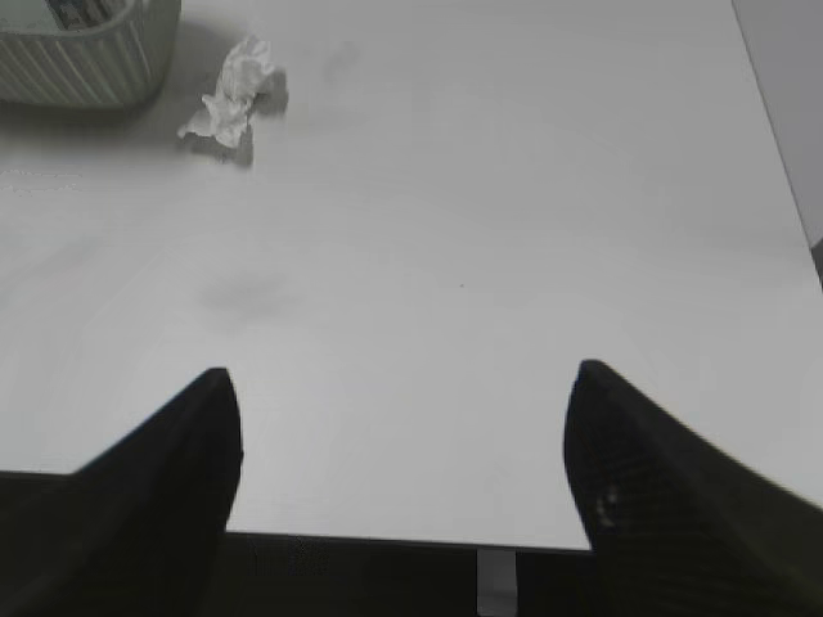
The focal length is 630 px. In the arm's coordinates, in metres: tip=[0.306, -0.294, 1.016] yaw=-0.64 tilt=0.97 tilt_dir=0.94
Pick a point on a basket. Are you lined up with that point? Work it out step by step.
Basket: pixel (90, 52)
Going straight down, the gripper lands at: (411, 572)
Gap right in the image ≈ -0.190 m
Gap up in the image ≈ 0.286 m
Image right, in the arm's axes = (cos(yaw), sin(yaw)) = (cos(-0.64), sin(-0.64)) = (0.802, -0.597)
Image up, in the arm's axes = (-sin(yaw), cos(yaw)) = (0.597, 0.802)
Move = gap right × image right + gap up × image up = -0.190 × (0.802, -0.597) + 0.286 × (0.597, 0.802) = (0.018, 0.343) m
Goal = tip + move = (0.306, -0.294) + (0.018, 0.343) = (0.324, 0.049) m
Distance to move = √(0.018² + 0.343²) = 0.343 m
Lined up (within 0.02 m)? 0.343 ≥ 0.02, so no
